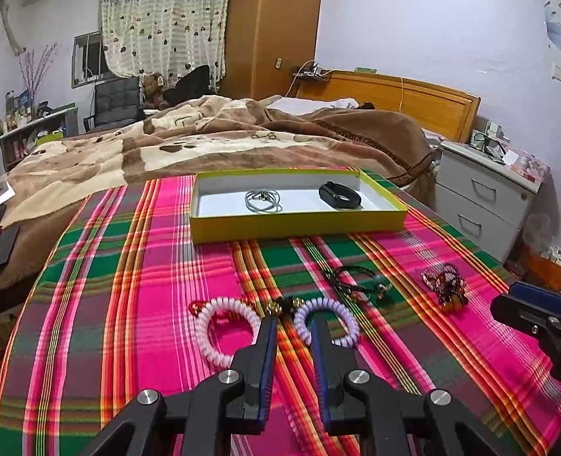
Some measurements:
Input: What's the distance to the point at (170, 97) from the camera position?
Output: Its depth is about 2.07 meters.
Input: What's the distance to the point at (131, 116) from the camera position?
Output: Its depth is about 1.95 meters.
Input: What's the distance to the point at (190, 74) from the camera position?
Output: Its depth is about 2.21 meters.
